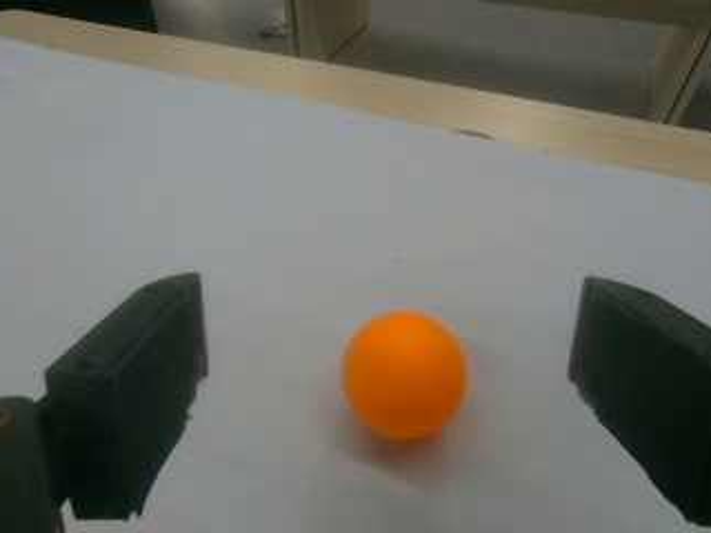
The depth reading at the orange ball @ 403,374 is 15 cm.
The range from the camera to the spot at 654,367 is 8 cm.
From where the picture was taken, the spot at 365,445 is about 16 cm away.
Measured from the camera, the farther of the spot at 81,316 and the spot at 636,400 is the spot at 81,316.
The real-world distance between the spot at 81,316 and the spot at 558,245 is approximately 22 cm.
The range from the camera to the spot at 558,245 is 23 cm.
